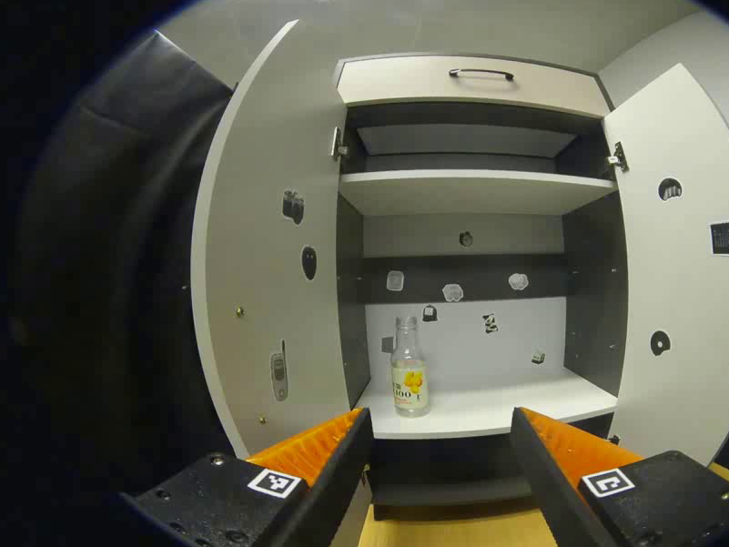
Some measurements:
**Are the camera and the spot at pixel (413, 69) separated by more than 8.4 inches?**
yes

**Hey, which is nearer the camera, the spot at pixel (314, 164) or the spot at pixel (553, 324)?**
the spot at pixel (314, 164)

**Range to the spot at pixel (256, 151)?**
about 8.2 inches

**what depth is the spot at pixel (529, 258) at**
about 23.5 inches

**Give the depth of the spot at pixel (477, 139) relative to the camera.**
about 21.6 inches

